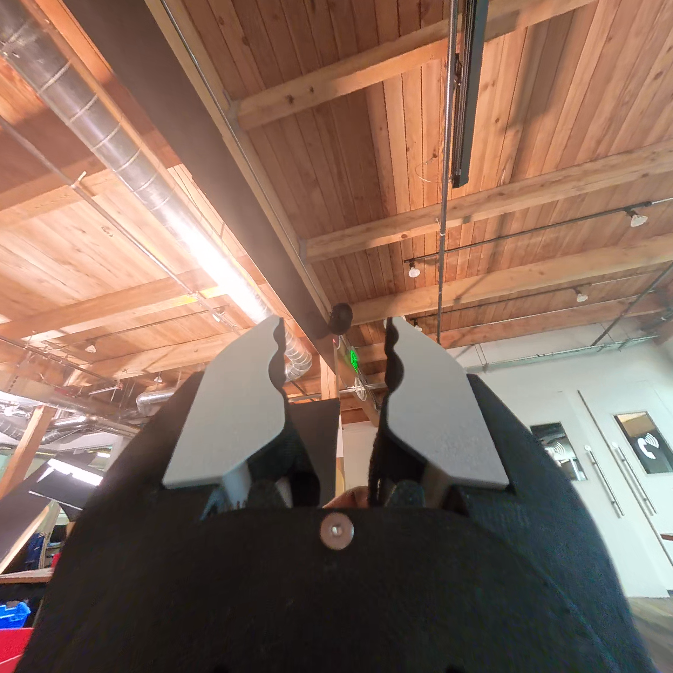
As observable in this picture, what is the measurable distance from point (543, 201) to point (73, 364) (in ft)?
20.200

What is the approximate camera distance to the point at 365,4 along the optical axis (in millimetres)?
1634

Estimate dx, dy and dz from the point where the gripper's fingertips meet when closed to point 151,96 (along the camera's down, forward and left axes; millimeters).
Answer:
(-981, 1021, 762)

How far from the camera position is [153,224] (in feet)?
8.941

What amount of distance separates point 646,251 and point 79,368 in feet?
25.060

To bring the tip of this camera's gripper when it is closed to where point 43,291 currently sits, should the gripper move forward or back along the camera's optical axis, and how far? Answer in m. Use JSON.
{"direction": "forward", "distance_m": 3.238}

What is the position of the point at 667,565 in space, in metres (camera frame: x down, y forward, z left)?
(2.633, 3.241, -3.804)

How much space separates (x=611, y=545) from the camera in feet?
11.309

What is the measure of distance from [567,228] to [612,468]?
10.750 ft

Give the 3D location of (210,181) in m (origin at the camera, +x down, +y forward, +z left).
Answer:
(-0.806, 1.471, 0.658)

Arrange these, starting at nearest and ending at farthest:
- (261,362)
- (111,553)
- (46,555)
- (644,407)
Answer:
1. (111,553)
2. (261,362)
3. (46,555)
4. (644,407)

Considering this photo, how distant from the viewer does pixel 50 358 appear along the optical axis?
13.196 ft

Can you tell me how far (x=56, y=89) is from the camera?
4.159 ft

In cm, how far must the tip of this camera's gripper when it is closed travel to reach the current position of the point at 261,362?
5.8

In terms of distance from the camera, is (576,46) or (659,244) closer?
(576,46)

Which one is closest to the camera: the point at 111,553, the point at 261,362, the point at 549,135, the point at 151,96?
the point at 111,553

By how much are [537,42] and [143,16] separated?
2.266 meters

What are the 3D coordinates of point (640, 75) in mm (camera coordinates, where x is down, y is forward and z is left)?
(-1844, 1992, -2145)

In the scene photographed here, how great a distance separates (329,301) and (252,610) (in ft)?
12.827

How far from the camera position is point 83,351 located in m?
4.514

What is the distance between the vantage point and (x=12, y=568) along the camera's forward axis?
9.457 feet

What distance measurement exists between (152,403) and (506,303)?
594.3 cm

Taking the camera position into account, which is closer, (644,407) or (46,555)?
(46,555)

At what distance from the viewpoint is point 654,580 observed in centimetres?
320.7

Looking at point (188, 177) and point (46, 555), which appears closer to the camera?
point (188, 177)

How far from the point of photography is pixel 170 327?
13.678ft

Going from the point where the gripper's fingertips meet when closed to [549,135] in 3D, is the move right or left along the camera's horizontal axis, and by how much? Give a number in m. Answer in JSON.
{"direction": "right", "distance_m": 1.724}
